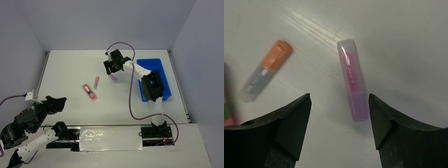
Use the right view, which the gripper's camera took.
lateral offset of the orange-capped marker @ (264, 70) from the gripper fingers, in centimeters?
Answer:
12.0 cm to the left.
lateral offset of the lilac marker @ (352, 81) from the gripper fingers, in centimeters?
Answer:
1.7 cm to the right.
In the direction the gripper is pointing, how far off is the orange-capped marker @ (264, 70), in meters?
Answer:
0.072 m.
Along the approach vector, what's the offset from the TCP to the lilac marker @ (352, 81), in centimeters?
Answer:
4.8 cm.
